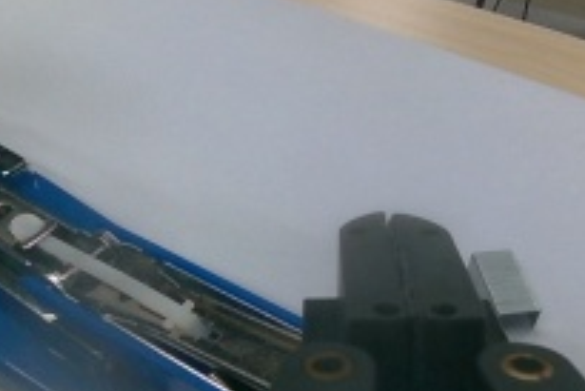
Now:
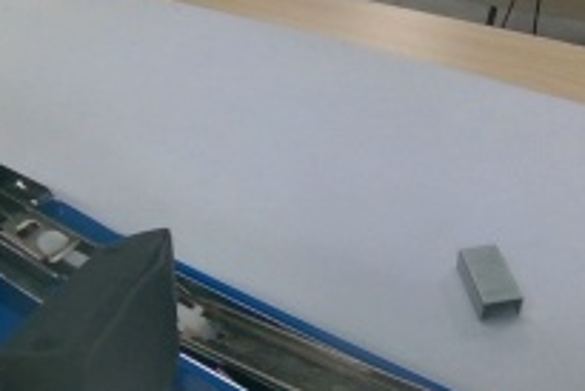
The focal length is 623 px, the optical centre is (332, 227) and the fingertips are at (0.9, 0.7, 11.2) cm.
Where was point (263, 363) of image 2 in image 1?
[262, 368]
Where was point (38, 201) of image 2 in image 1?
[10, 172]
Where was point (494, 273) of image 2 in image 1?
[509, 282]
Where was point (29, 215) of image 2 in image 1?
[2, 196]
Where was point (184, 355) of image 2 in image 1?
[171, 357]
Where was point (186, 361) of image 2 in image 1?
[174, 363]
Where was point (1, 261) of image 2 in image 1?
out of view
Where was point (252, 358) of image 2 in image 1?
[250, 362]
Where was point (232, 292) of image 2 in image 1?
[228, 286]
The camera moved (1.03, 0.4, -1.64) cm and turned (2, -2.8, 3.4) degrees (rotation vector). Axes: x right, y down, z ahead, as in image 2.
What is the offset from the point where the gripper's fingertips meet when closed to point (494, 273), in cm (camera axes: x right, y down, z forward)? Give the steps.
Same point in image 1: (509, 282)
Lens distortion: small
Corrected for the turn = (509, 282) rotated by (-2, 2.8, -3.4) degrees = (547, 293)
Parallax in x = 547 − 494 = 53 px
Pixels from centre = 547 − 332 = 215 px
Depth = (focal length × move right − pixels from centre × move ahead) / parallax = (623 × 1.03 − 215 × (-1.64)) / 53 = (641.69 − (-352.6)) / 53 = 994.29 / 53 = 18.8 cm
Right of the camera = (x − centre x) × depth / focal length = (494 − 332) × 18.8 / 623 = 4.9 cm
Down from the camera = (y − centre y) × depth / focal length = (273 − 227) × 18.8 / 623 = 1.4 cm
From the fingertips = (right, down, depth) − fingertips = (4.9, 1.4, 18.8) − (0.9, 0.7, 11.2) = (4.0, 0.7, 7.6) cm
Between the fingers? no
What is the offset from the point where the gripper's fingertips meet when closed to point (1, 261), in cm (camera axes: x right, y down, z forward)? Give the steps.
Same point in image 1: out of view, so can't triangulate
Depth by eye ≈ 17.8 cm
Right of the camera = (x − centre x) × depth / focal length = (1 − 332) × 17.8 / 623 = -9.5 cm
Down from the camera = (y − centre y) × depth / focal length = (261 − 227) × 17.8 / 623 = 1.0 cm
From the fingertips = (right, down, depth) − fingertips = (-9.5, 1.0, 17.8) − (0.9, 0.7, 11.2) = (-10.4, 0.3, 6.6) cm
Between the fingers? no
